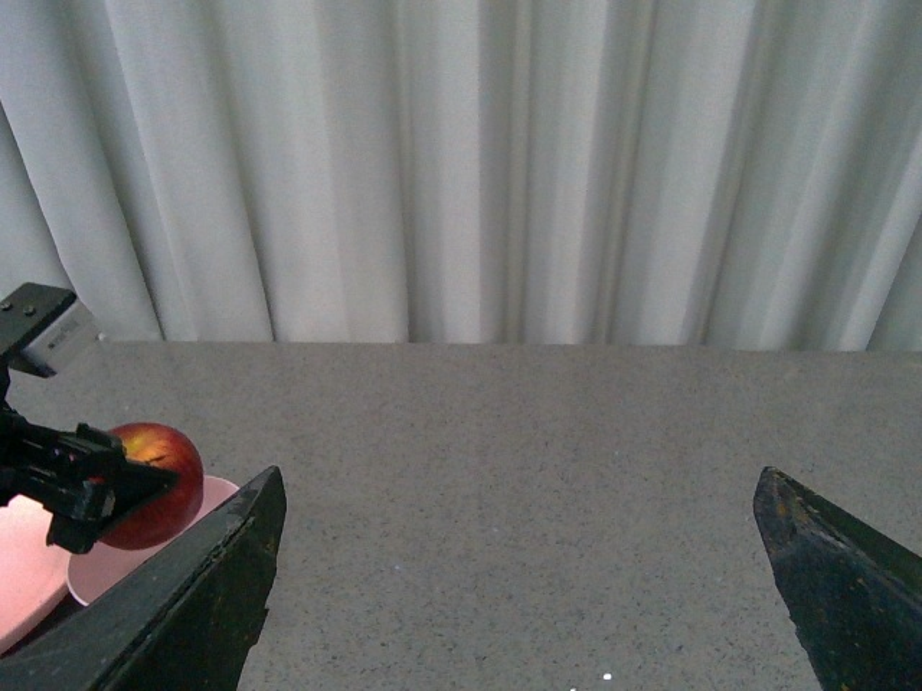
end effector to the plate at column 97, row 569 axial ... 191 millimetres
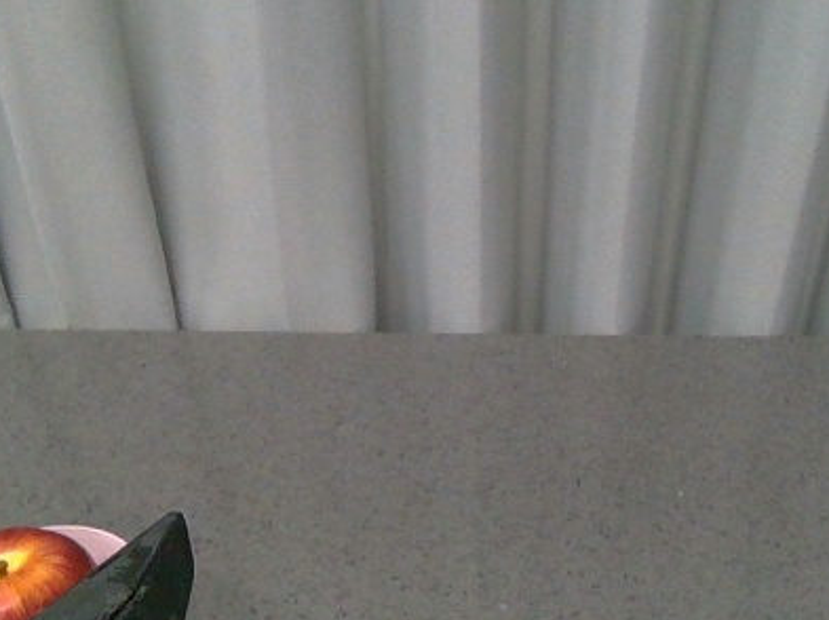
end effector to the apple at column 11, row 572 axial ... 195 millimetres
